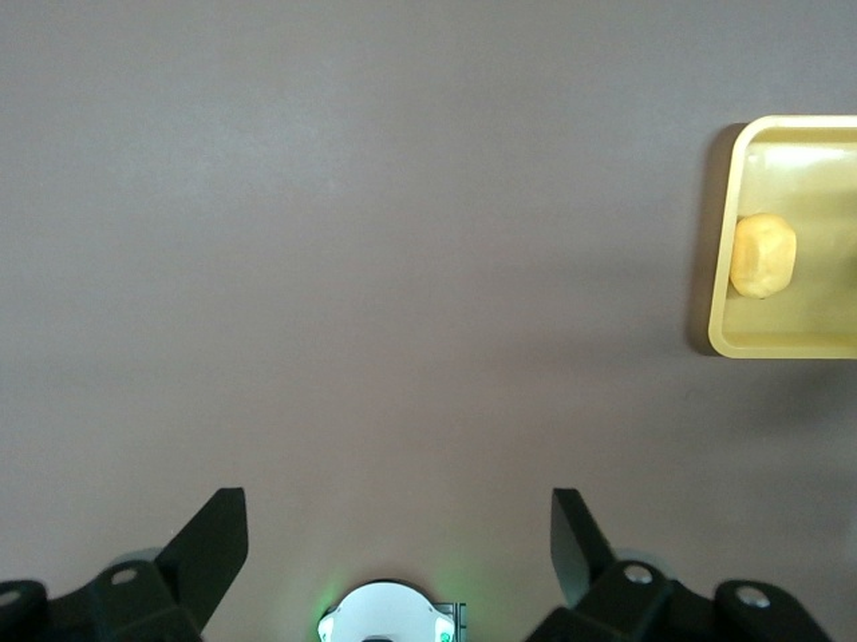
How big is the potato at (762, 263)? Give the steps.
Real size ≈ 9.0 cm
Edge pixels: (758, 297), (769, 214)
Size in the image = √((769 - 758)² + (297 - 214)²) = 84 px
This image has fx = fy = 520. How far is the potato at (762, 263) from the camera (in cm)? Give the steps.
Distance from the camera = focal length · real size / size in the image = 520 · 9.0 / 84 = 55.7 cm
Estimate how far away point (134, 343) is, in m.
0.638
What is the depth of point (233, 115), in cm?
57.0
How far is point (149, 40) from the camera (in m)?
0.554
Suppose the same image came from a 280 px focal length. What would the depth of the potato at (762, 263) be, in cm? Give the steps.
Distance from the camera = focal length · real size / size in the image = 280 · 9.0 / 84 = 30.0 cm
